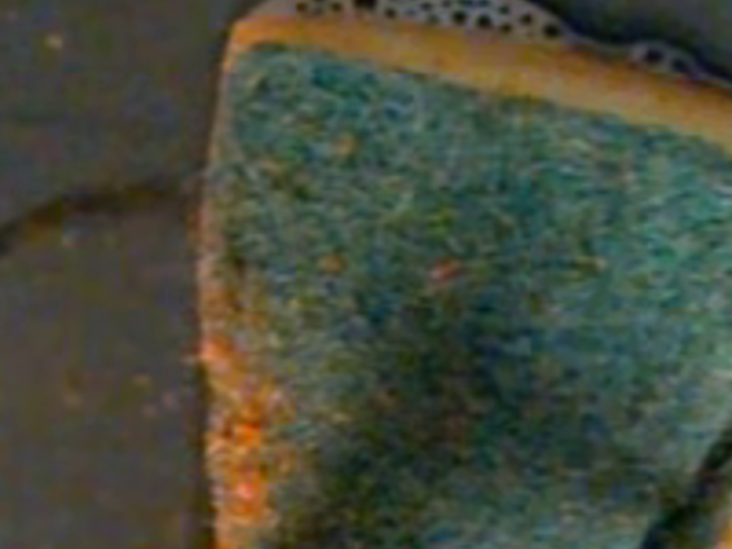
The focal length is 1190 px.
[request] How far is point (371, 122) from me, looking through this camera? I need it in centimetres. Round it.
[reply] Around 9cm.
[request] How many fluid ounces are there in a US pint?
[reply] A US pint holds 16 US fluid ounces.
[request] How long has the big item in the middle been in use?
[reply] Can't tell from a photo.
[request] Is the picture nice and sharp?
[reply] No, it's blurry and grainy.
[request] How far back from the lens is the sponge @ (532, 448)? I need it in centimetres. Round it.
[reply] Around 9cm.
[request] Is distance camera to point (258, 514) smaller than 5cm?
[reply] Nope.
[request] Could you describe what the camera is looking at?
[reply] A rough-textured, blue-green item with a tan edge fills much of the view, with orange specks down its left side. It sits against a plain dark grey background with a dark curved line at the left. A greyish shape full of small holes peeks out along the top.
